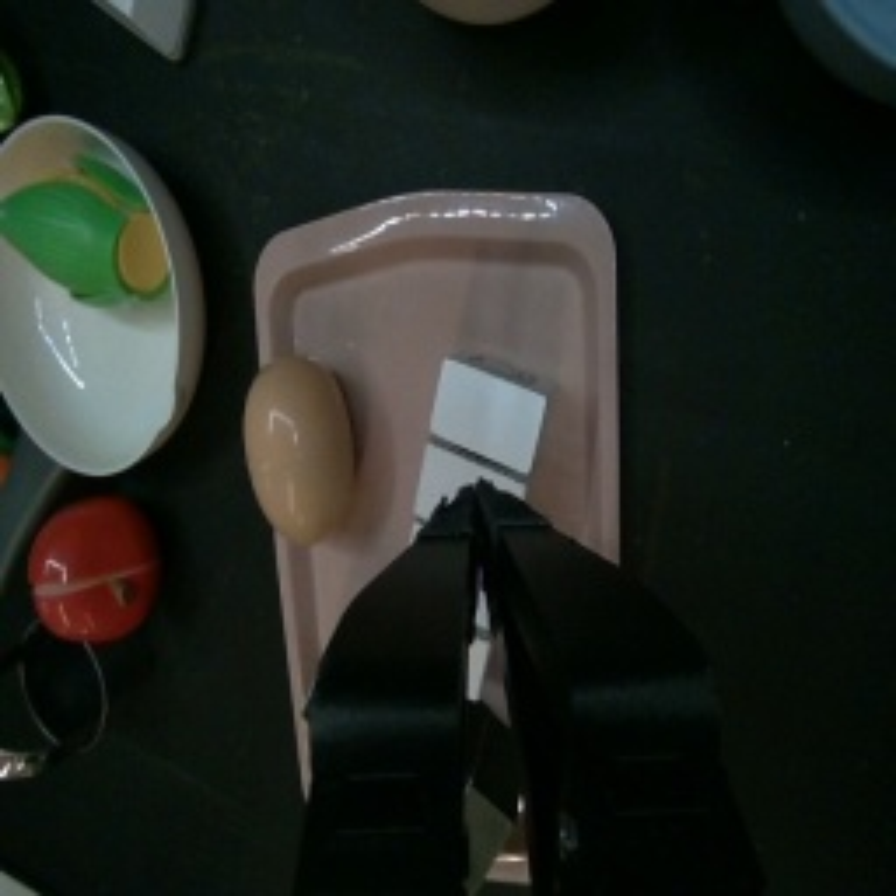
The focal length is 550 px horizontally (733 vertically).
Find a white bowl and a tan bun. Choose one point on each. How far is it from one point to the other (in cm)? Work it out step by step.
White bowl: at (43, 369), depth ≈ 27.6 cm
Tan bun: at (302, 446), depth ≈ 22.1 cm
Gap in the image plane ≈ 15.0 cm
Depth gap = 27.6 - 22.1 = 5.5 cm
Distance = √(gap in the image plane² + depth gap²) = √(15.0² + 5.5²) = 16.0 cm
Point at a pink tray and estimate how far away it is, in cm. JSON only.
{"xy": [439, 232], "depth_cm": 21.6}
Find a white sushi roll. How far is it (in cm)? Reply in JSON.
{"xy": [488, 421], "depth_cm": 19.6}
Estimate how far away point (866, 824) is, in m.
0.21
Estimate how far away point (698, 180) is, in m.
0.20
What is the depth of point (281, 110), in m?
0.24
